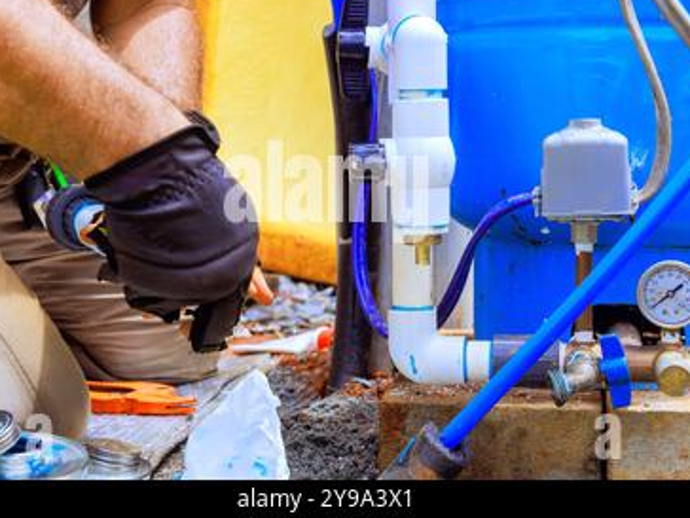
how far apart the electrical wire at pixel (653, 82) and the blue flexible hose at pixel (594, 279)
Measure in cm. 17cm
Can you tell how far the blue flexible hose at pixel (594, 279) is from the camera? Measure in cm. 152cm
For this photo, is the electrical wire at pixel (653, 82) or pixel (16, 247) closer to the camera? the electrical wire at pixel (653, 82)
